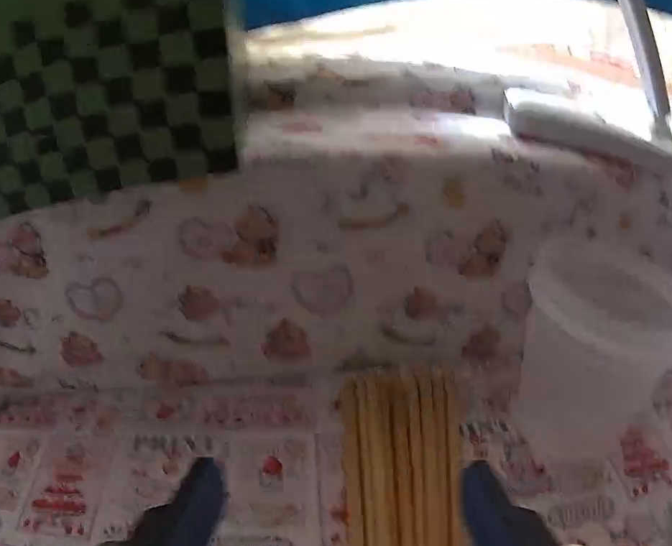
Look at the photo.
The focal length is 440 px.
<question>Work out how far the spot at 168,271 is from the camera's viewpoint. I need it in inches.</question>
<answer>Approximately 9.1 inches.</answer>
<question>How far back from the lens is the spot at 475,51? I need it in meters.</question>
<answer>0.298 meters.</answer>
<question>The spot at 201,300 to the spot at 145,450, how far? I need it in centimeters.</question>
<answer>The distance is about 9.5 centimeters.</answer>
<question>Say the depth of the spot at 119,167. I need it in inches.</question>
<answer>About 7.0 inches.</answer>
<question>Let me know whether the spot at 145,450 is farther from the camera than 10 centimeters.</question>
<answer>Yes</answer>
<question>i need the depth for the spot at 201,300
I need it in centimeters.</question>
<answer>It's about 24.5 centimeters away.</answer>
